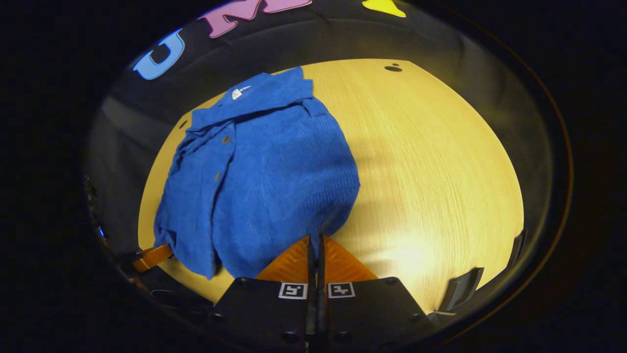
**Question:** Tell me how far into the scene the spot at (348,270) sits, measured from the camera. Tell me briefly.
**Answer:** 3.5 in or so.

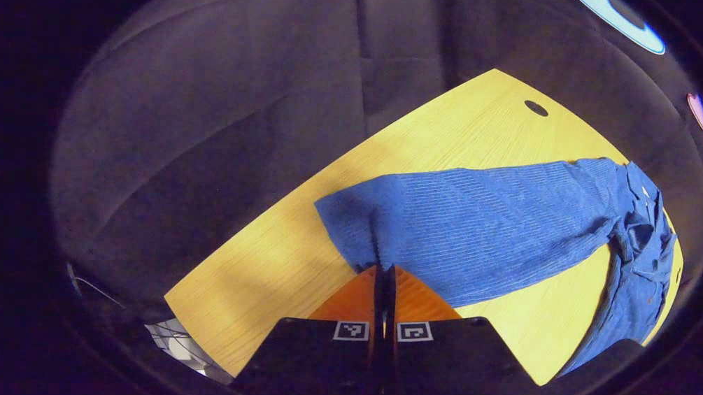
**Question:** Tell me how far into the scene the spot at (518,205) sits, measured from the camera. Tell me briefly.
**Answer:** 7.3 in or so.

